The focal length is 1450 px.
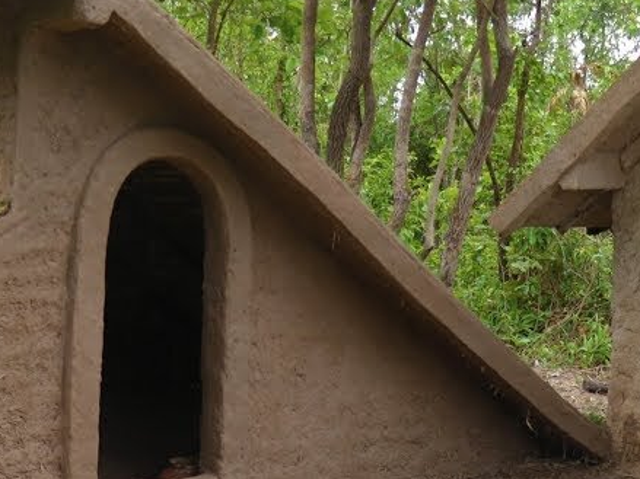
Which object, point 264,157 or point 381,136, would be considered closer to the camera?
point 264,157

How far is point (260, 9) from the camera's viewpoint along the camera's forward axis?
1620 cm

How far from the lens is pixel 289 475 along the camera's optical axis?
842cm

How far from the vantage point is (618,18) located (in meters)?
18.1

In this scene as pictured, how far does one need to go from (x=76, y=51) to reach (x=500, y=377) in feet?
11.3

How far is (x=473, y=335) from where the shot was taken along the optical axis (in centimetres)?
887

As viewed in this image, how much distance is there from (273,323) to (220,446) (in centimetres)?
76

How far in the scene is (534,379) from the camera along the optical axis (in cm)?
933

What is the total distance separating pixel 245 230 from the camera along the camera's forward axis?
8.09 m

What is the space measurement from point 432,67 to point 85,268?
10.1 metres

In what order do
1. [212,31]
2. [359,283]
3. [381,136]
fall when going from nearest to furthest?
1. [359,283]
2. [212,31]
3. [381,136]

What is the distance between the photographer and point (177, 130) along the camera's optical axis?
7.86 metres

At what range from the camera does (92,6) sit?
22.7 feet

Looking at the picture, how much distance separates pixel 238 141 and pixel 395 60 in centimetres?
1023

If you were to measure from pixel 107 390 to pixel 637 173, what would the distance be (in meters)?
4.28

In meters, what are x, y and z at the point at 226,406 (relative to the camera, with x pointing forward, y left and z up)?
(8.07, 0.52, -0.93)

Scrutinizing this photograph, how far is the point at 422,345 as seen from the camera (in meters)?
9.03

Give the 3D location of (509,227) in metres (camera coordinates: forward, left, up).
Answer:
(9.75, -1.25, 0.08)

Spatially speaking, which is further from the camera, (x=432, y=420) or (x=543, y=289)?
(x=543, y=289)

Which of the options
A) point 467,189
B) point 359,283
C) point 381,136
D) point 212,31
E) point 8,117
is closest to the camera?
point 8,117

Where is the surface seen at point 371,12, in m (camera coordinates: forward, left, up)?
(11.57, -0.41, 1.82)

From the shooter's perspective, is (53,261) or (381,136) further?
(381,136)

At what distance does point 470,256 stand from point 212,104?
9.80 m
